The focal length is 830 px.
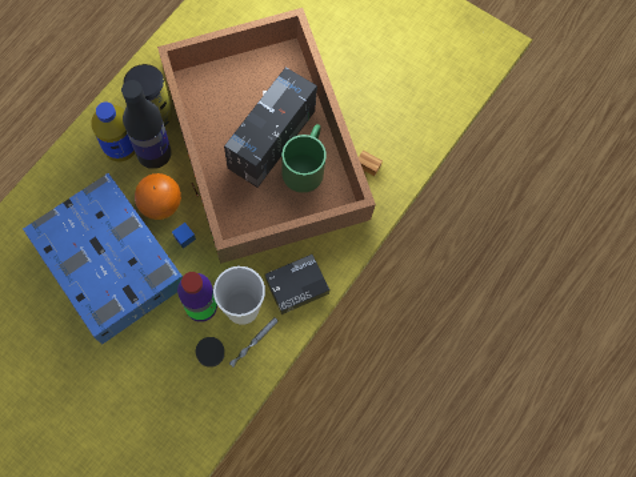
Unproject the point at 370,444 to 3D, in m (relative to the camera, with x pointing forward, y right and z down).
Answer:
(2.071, 0.125, 0.505)

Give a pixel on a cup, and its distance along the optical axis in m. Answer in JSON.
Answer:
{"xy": [239, 293], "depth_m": 1.335}

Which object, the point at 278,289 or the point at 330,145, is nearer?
the point at 278,289

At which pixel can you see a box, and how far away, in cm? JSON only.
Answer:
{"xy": [104, 259], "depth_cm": 128.3}

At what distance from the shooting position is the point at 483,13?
1519 mm

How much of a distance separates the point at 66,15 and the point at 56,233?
1.34 metres

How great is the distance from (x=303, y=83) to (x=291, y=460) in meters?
1.06

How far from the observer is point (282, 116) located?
1.33 meters

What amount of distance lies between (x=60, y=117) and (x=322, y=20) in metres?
1.09

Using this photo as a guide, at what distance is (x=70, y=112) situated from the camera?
231.2cm

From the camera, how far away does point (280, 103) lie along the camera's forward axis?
1340 millimetres

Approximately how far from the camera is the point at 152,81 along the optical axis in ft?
4.31

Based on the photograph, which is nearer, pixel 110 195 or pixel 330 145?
pixel 110 195

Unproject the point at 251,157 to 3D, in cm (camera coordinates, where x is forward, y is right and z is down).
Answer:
(130.8, -10.6, -12.8)

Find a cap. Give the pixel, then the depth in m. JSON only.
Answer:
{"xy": [210, 352], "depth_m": 1.293}

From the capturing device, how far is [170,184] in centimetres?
132.5

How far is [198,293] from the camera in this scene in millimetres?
1201

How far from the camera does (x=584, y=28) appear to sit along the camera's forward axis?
246.1 centimetres

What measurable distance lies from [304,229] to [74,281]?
37.2 centimetres
